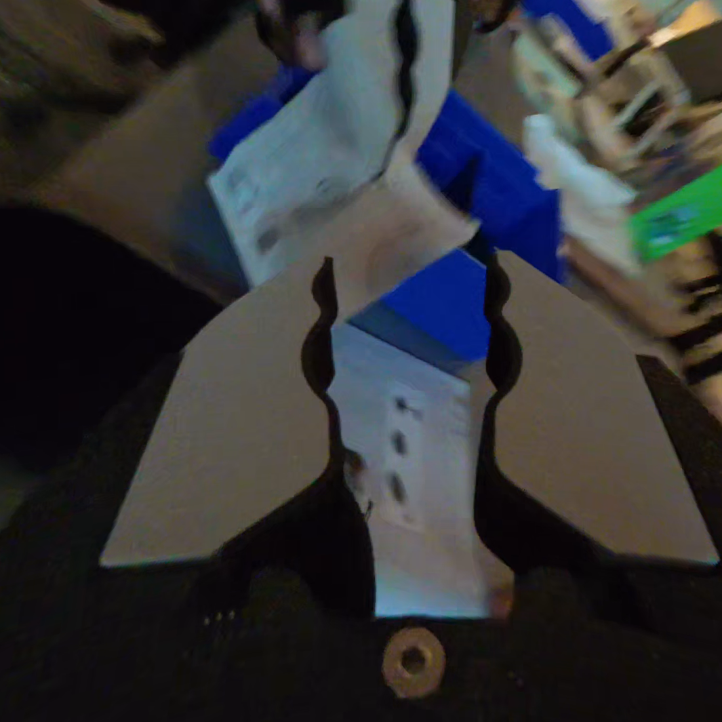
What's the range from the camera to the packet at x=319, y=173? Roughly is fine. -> 8 in
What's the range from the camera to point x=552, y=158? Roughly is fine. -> 29 in
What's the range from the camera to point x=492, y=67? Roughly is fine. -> 33 in
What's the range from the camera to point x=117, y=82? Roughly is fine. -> 51 in
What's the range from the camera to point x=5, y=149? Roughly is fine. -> 42 in
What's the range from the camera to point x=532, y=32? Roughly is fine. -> 45 in
